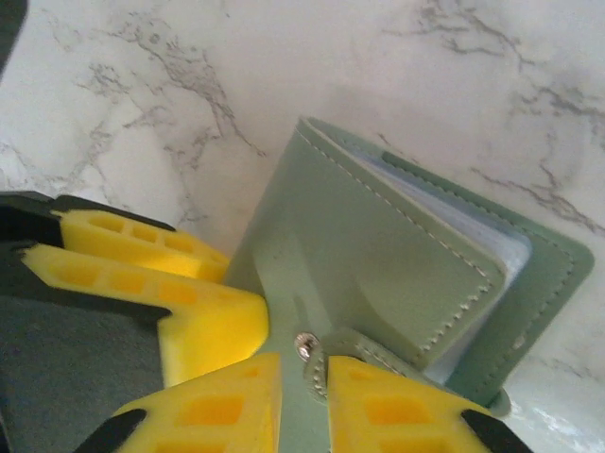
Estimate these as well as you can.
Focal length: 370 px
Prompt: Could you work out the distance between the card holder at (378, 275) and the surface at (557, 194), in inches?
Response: 1.9 in

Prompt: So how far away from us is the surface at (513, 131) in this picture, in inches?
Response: 3.6 in

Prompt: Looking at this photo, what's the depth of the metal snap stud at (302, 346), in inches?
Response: 4.3 in

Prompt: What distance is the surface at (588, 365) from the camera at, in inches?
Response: 3.6 in

